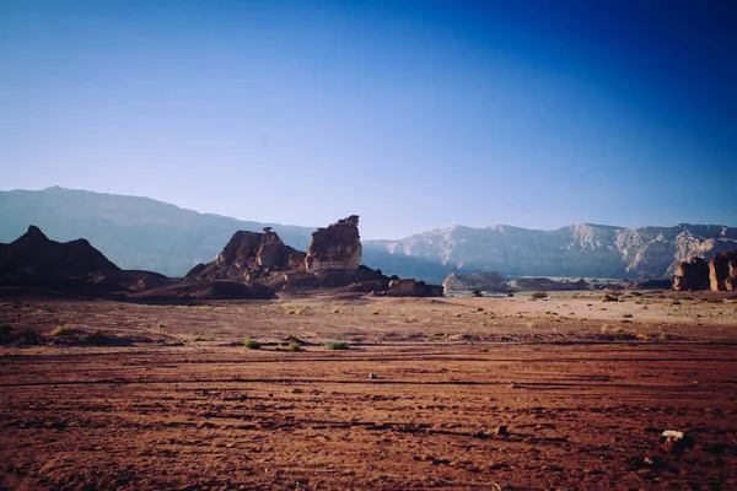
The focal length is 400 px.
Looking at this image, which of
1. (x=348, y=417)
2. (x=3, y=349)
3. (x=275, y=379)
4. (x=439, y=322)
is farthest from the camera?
(x=439, y=322)

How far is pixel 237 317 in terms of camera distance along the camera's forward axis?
106 feet

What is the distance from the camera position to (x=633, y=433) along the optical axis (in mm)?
6262

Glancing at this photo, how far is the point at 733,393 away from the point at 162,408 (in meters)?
12.0

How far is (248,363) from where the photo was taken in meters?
12.1

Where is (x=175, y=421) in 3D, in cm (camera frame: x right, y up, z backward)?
(-318, -290, -660)

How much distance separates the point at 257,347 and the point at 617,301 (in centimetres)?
4929

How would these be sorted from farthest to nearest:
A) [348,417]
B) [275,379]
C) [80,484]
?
[275,379]
[348,417]
[80,484]

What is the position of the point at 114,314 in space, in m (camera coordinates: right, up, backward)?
(-19.09, -5.22, -30.16)

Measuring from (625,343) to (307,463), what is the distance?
18.4 m

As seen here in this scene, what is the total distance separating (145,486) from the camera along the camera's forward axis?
14.6ft

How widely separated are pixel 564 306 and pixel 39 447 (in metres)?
47.5

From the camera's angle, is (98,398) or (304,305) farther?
(304,305)

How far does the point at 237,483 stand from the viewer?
4559mm

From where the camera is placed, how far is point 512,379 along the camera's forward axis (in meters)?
10.1

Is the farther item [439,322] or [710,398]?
[439,322]

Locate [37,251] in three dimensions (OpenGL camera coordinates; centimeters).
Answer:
(-5462, -91, -6612)

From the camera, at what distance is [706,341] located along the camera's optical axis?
18734 millimetres

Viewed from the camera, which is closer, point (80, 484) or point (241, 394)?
point (80, 484)

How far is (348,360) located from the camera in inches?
516

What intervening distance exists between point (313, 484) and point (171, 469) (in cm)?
181

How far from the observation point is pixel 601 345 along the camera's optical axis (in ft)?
57.6

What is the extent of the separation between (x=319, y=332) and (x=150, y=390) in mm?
14847
